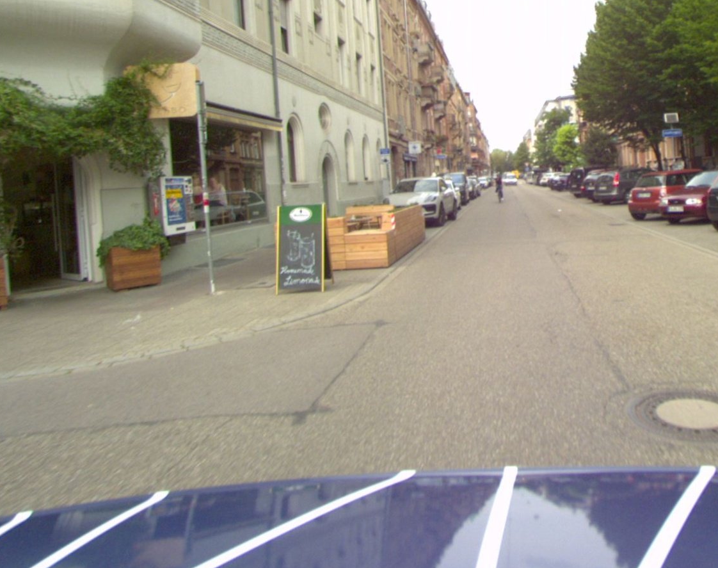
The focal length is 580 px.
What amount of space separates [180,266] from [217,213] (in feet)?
9.17

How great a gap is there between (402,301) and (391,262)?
8.61ft

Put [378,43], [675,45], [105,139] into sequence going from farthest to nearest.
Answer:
[378,43], [675,45], [105,139]

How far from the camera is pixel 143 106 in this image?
33.4ft

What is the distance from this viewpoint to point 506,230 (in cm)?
1753

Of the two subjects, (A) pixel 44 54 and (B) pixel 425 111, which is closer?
(A) pixel 44 54

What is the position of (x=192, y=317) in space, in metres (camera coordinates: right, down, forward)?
(-2.03, 0.37, 8.78)

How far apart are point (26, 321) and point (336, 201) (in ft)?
44.5

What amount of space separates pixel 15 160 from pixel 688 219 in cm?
1311

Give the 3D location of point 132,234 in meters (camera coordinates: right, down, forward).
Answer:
(-3.44, -0.90, 10.71)

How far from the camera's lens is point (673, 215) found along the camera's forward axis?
43.7 feet

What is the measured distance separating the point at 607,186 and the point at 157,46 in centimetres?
1858

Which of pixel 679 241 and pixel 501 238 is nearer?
pixel 679 241

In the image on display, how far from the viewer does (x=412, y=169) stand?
1532 inches

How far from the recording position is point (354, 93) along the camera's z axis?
24608 millimetres

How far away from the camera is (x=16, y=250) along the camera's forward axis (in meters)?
10.1

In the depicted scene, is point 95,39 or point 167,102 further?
point 167,102

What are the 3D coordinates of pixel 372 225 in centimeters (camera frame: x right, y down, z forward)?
(49, -148, 1518)

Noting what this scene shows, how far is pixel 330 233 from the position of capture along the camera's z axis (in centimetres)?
1059

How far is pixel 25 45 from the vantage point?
9.23m

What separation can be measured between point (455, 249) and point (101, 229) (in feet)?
22.1

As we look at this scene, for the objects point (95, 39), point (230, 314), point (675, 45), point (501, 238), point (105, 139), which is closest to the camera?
point (230, 314)

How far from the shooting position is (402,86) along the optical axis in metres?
36.3
